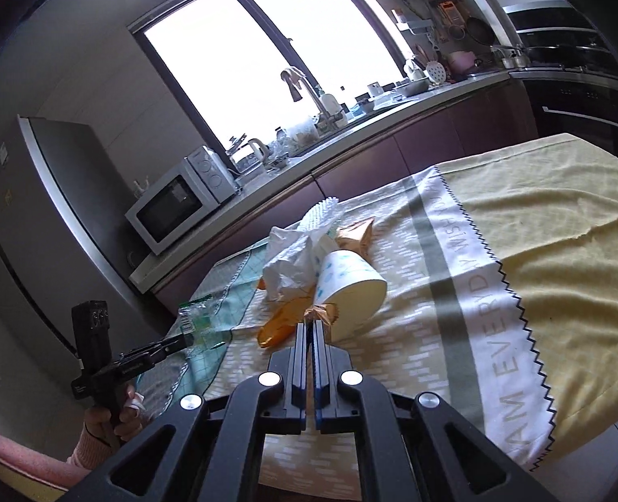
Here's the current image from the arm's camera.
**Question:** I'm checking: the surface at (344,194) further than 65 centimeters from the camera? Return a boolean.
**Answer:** True

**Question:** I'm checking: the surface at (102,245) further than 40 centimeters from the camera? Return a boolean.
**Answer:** True

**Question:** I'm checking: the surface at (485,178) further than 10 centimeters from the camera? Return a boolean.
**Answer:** True

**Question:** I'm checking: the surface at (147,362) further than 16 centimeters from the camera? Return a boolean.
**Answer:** True

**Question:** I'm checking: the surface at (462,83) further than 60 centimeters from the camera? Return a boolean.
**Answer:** True

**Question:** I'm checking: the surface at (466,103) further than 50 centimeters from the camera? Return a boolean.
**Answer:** True

